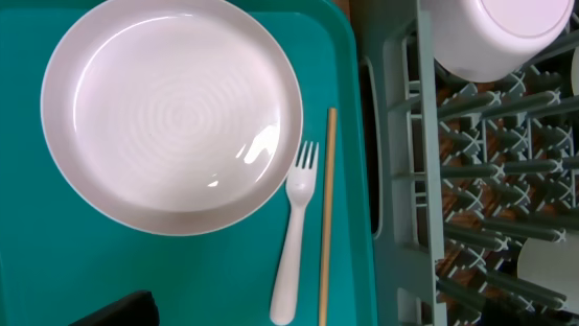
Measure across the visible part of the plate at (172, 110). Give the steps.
Physical span ≈ 18.7 cm
Edge pixels: (41, 118), (302, 118)
Span in the image = 302 − 41 = 261 px
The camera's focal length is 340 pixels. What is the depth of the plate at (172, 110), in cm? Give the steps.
Distance = focal length × physical span ÷ span in the image = 340 × 18.7 ÷ 261 = 24.4 cm
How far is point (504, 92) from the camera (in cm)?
31.3
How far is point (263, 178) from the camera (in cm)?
28.5
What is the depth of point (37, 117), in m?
0.25
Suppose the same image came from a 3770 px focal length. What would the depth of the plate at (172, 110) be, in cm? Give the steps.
Distance = focal length × physical span ÷ span in the image = 3770 × 18.7 ÷ 261 = 270.1 cm
